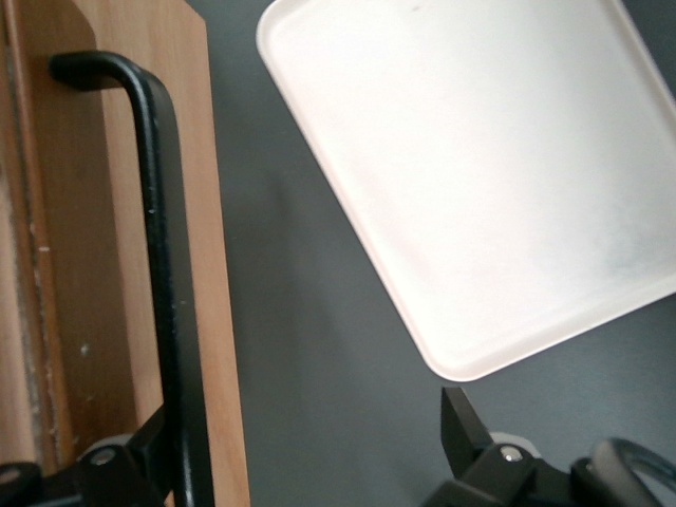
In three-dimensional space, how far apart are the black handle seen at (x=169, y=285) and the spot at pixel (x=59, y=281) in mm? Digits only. 32
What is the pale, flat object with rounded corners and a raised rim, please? It looks like a white tray.
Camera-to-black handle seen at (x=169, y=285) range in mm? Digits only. 117
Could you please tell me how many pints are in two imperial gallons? 16 pints
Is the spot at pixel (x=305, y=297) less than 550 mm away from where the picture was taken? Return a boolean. true
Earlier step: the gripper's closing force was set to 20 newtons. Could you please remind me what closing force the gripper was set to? The gripper's closing force was set to 20 newtons.
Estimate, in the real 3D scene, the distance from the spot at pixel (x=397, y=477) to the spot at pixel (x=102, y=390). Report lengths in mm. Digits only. 352
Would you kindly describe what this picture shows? The picture shows a wooden door or drawer front with a black handle on the left, a white tray at the upper right on a grey surface, and black gripper parts along the bottom edge.
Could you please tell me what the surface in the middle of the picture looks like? It is a plain, smooth, dark grey surface.
